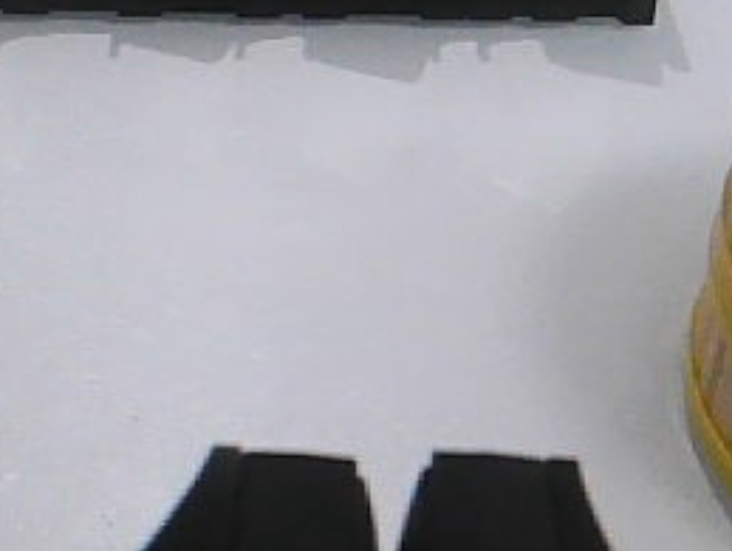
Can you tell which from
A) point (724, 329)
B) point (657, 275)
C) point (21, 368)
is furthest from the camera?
point (657, 275)

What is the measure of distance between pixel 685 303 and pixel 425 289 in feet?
0.34

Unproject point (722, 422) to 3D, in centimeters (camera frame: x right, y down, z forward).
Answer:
(12.3, 5.1, 47.7)

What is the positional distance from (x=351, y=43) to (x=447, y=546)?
24.01 inches

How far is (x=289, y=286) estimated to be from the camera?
556mm

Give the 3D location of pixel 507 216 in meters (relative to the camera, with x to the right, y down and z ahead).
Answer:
(0.061, -0.026, 0.596)

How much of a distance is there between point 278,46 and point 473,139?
0.399 ft

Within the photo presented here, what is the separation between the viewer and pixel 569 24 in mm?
715

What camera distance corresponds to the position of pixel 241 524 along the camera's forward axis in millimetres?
103

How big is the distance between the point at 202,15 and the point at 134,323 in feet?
0.76

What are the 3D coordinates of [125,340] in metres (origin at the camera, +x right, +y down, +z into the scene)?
(-0.092, 0.025, 0.531)

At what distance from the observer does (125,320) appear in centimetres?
53.9

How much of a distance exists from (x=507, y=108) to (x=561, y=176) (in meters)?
0.06

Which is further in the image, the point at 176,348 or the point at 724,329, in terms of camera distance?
the point at 176,348

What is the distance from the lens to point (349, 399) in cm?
51.1

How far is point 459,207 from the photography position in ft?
1.96

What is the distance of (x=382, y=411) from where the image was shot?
50.8 cm

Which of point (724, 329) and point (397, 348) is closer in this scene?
point (724, 329)

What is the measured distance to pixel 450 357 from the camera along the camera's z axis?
0.53m

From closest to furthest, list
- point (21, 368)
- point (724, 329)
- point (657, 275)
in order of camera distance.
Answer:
point (724, 329) < point (21, 368) < point (657, 275)

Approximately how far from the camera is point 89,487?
0.48 metres

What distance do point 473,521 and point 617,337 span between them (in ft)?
1.46
